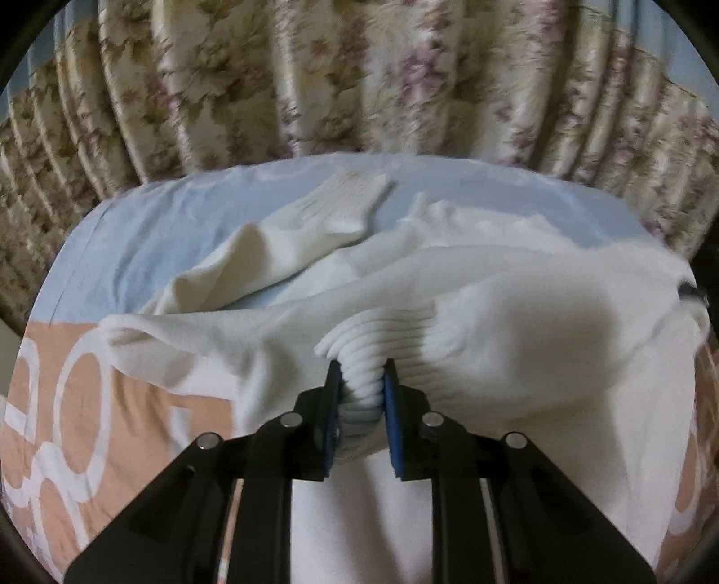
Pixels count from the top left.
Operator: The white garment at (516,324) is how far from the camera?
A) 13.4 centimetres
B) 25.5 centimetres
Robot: A
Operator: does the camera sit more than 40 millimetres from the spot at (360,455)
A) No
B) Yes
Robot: B
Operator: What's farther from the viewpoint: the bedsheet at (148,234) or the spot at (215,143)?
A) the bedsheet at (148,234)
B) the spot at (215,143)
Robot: B
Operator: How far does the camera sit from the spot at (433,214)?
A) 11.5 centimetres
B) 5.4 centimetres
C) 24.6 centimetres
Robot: C
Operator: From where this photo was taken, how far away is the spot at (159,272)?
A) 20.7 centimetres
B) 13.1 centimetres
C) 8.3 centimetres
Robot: A
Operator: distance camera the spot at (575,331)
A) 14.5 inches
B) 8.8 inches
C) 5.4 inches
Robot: C
